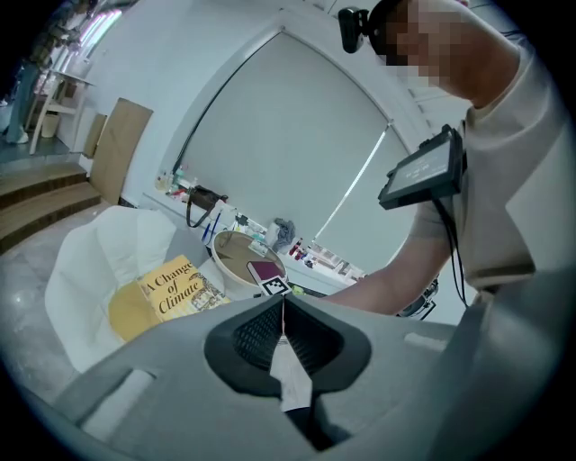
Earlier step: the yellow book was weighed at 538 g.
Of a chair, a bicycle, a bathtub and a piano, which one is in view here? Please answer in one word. Chair
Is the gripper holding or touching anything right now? The gripper doesn't appear to be holding anything.
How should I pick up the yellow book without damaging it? Keep it closed and grip it firmly by the spine so the pages don't flap open or bend.
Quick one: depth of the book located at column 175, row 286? 0.309 m
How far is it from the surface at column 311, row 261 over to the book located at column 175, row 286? 1.416 m
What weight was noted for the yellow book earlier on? The yellow book was weighed at 538 g.
